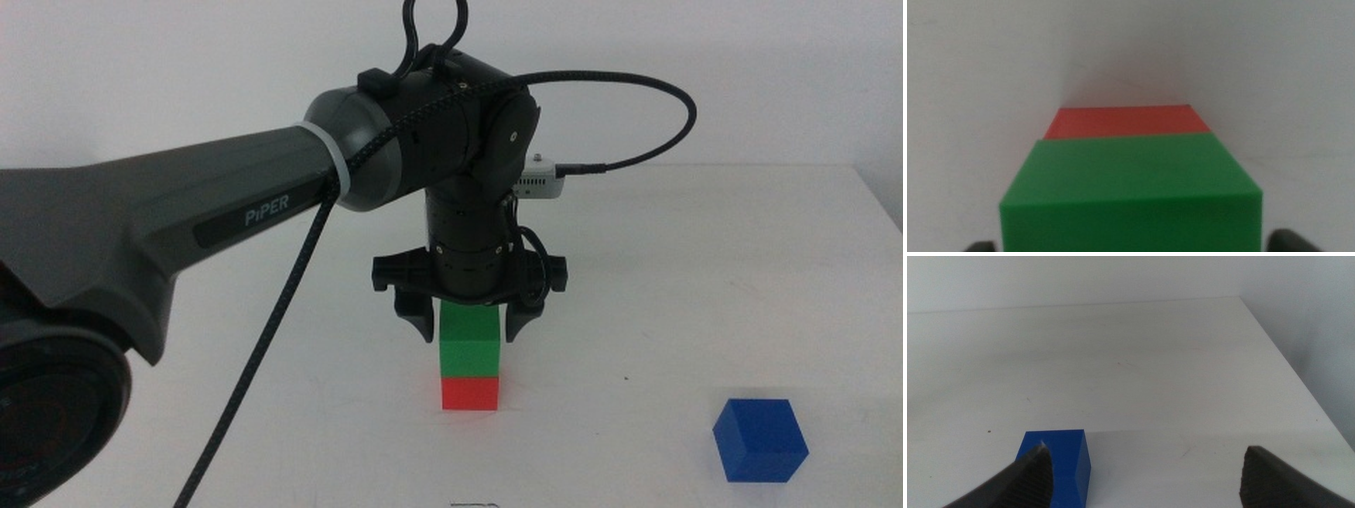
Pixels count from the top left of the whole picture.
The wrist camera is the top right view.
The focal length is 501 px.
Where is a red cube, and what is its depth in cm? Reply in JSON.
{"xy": [1125, 122], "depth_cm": 16.7}
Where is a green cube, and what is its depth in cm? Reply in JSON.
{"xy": [1133, 236], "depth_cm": 9.9}
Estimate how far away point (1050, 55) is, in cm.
18.0
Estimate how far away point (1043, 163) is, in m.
0.124
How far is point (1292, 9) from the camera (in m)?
0.181
